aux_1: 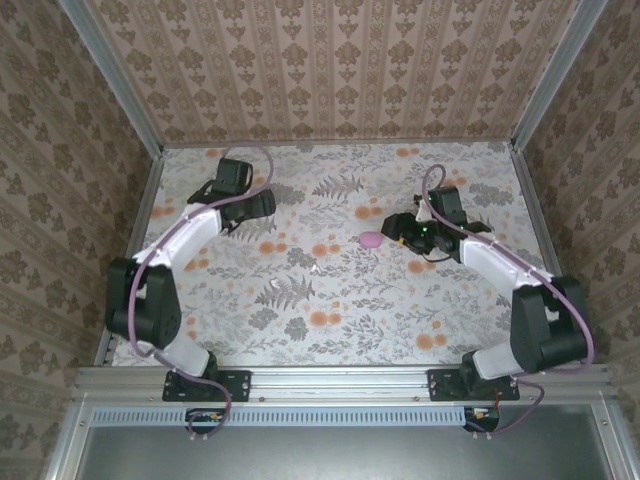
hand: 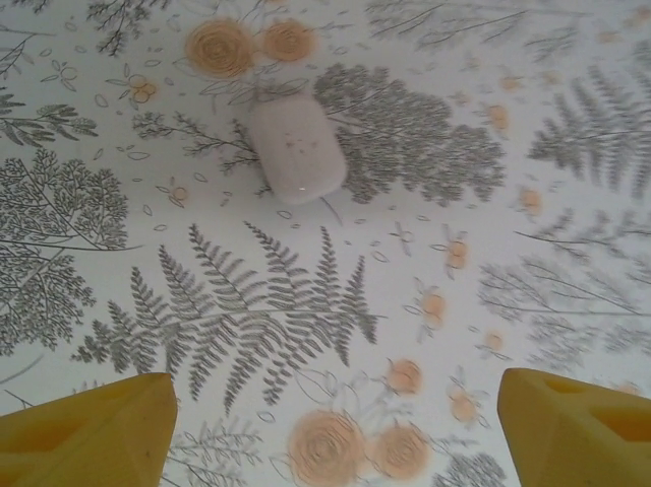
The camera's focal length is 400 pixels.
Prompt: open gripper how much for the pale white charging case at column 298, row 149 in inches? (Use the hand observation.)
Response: 1.7 in

